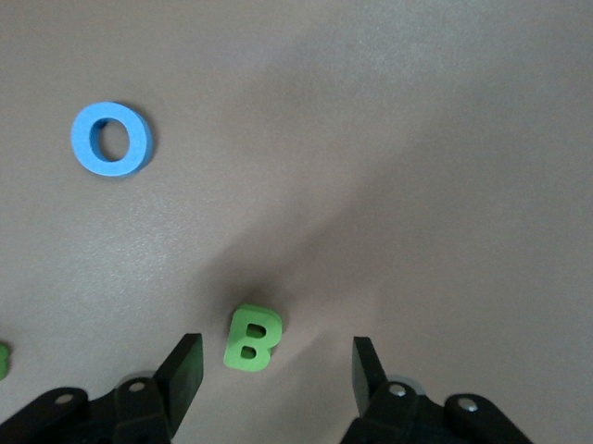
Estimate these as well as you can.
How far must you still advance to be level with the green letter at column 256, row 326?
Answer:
1.5 centimeters
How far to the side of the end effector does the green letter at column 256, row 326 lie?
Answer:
1.1 centimeters left
